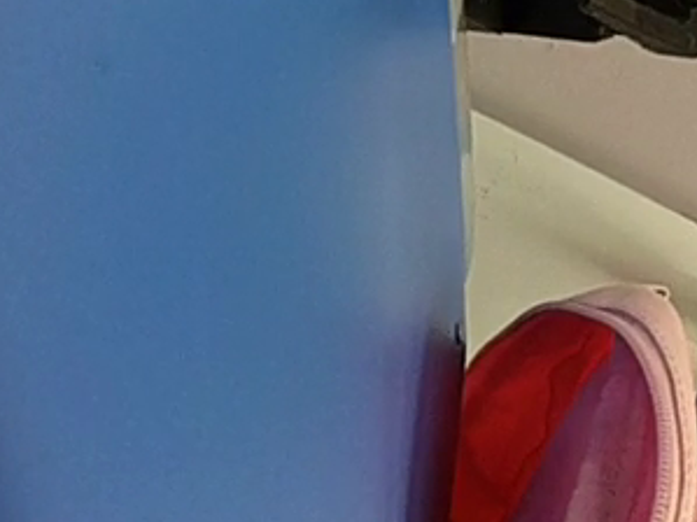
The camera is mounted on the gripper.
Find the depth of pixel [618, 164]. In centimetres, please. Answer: Around 91.3 centimetres.
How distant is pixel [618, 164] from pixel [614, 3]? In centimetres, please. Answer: About 70.9 centimetres, straight-line.
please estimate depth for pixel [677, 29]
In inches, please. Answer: That's 10.7 inches.
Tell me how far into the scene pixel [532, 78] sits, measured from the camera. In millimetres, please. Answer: Approximately 914 millimetres.
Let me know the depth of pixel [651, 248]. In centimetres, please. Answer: It's 82.3 centimetres away.
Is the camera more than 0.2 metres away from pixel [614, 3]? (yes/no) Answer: yes
